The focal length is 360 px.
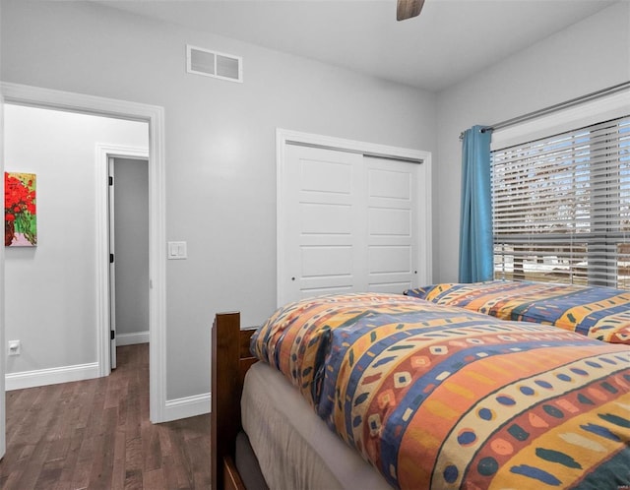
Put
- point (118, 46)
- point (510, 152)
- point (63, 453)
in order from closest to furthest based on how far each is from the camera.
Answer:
1. point (63, 453)
2. point (118, 46)
3. point (510, 152)

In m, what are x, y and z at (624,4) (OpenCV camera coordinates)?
(1.97, -1.53, 2.28)

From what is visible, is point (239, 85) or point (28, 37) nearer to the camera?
point (28, 37)

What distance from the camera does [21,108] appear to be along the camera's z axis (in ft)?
9.96

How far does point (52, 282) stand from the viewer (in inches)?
124

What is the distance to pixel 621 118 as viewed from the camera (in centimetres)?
235

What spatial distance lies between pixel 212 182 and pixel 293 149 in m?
0.76

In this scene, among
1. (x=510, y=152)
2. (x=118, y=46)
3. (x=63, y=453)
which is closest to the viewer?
(x=63, y=453)

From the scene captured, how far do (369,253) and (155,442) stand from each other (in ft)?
7.22

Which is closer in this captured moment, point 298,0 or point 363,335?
point 363,335

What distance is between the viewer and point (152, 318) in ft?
8.10

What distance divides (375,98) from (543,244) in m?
1.90

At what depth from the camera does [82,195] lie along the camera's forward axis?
129 inches

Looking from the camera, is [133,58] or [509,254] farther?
[509,254]

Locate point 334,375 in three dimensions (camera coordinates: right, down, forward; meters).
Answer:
(0.04, 0.28, 0.76)

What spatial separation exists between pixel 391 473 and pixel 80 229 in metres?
3.57

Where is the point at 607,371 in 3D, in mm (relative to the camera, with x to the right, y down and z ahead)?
(479, 207, 584)

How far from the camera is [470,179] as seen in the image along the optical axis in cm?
316

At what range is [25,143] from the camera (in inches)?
120

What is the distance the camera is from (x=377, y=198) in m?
3.41

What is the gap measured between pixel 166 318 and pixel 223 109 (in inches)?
62.4

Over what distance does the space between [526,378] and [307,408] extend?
51cm

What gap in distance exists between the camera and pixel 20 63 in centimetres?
214
